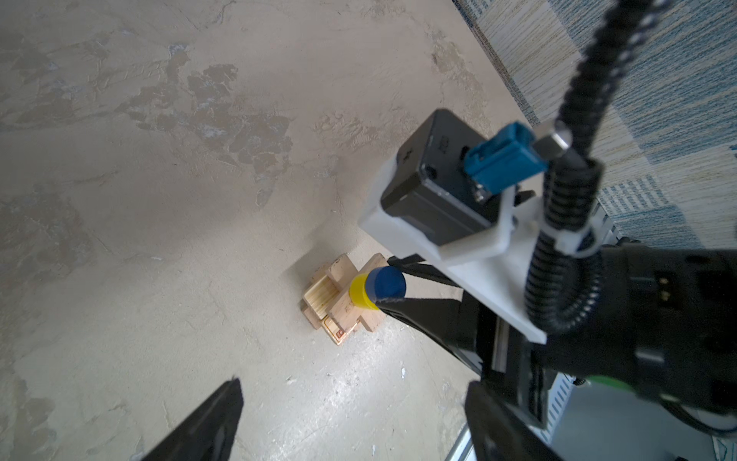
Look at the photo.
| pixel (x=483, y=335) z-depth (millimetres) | 125 |
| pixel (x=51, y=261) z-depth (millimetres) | 223 |
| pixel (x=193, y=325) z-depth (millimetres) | 251 |
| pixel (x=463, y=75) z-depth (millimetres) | 486 |
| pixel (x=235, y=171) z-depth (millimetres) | 296 |
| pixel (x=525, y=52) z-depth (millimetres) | 527 |
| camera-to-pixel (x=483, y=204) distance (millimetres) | 80 |
